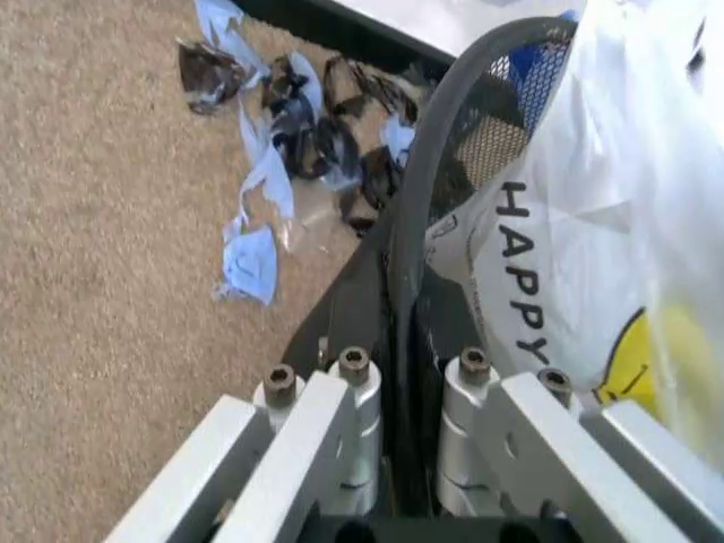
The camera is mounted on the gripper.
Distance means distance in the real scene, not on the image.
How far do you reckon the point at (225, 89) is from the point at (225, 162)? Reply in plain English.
The actual distance between the point at (225, 89) and the point at (225, 162) is close to 2.3 inches.

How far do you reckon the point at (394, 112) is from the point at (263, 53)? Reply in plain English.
The actual distance between the point at (394, 112) and the point at (263, 53) is close to 6.4 inches.

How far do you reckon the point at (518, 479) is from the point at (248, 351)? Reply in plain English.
The actual distance between the point at (518, 479) and the point at (248, 351) is close to 12.3 inches.

